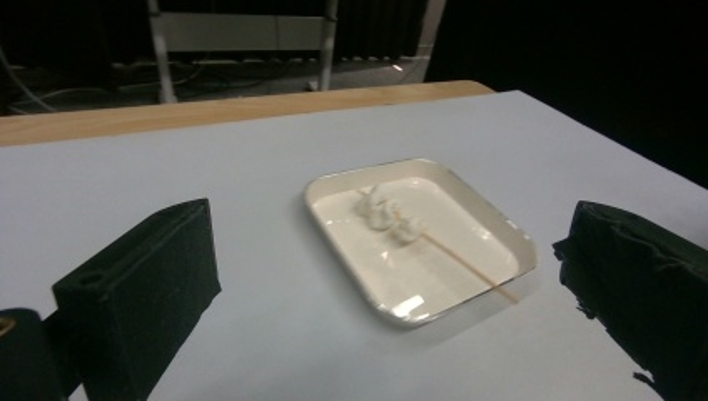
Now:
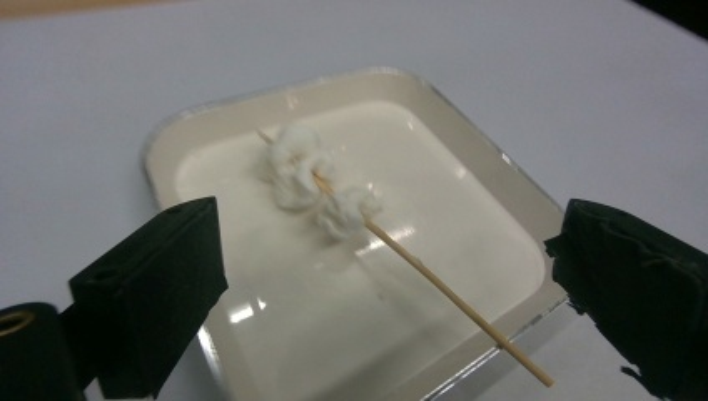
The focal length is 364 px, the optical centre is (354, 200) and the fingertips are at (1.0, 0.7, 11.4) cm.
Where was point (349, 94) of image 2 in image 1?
[403, 171]
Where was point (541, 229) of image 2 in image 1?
[517, 248]
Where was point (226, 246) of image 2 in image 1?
[344, 248]
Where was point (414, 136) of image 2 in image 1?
[439, 196]
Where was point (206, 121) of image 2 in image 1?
[331, 182]
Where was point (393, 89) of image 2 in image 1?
[425, 170]
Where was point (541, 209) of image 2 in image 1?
[516, 237]
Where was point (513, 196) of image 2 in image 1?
[499, 229]
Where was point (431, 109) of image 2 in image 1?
[448, 182]
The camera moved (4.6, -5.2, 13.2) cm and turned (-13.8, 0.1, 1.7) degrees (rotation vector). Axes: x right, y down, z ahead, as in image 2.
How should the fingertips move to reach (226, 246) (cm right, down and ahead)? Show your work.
Match in image 1: (344, 248)
Lens distortion: small
Without the rotation = (344, 248) rotated by (13.8, -0.1, -1.7) degrees = (344, 160)
Shift in x = 344 - 226 = 118 px
Pixels from centre = 344 - 354 = -10 px
Depth = (focal length * move right - pixels from centre * move ahead) / shift = (364 * 4.6 - (-10) * 13.2) / 118 = (1674.4 - (-132)) / 118 = 1806.4 / 118 = 15.3 cm
Right of the camera = (x - centre x) * depth / focal length = (226 - 354) * 15.3 / 364 = -5.4 cm
Down from the camera = (y - centre y) * depth / focal length = (246 - 200) * 15.3 / 364 = 1.9 cm
Offset = (right, down, depth) - fingertips = (-5.4, 1.9, 15.3) - (1.0, 0.7, 11.4) = (-6.4, 1.2, 3.9) cm
Between the fingers? no
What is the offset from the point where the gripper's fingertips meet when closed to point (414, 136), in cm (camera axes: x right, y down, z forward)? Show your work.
Match in image 1: (439, 196)
Lens distortion: small
Without the rotation = (439, 196) rotated by (13.8, -0.1, -1.7) degrees = (440, 104)
Shift in y = 104 - 136 = -32 px
Pixels from centre = 104 - 200 = -96 px
Depth = (focal length * move down - pixels from centre * move ahead) / shift = (364 * (-5.2) - (-96) * 13.2) / (-32) = (-1892.8 - (-1267.2)) / (-32) = -625.6 / (-32) = 19.6 cm
Right of the camera = (x - centre x) * depth / focal length = (414 - 354) * 19.6 / 364 = 3.2 cm
Down from the camera = (y - centre y) * depth / focal length = (136 - 200) * 19.6 / 364 = -3.4 cm
Offset = (right, down, depth) - fingertips = (3.2, -3.4, 19.6) - (1.0, 0.7, 11.4) = (2.2, -4.1, 8.2) cm
Between the fingers? no
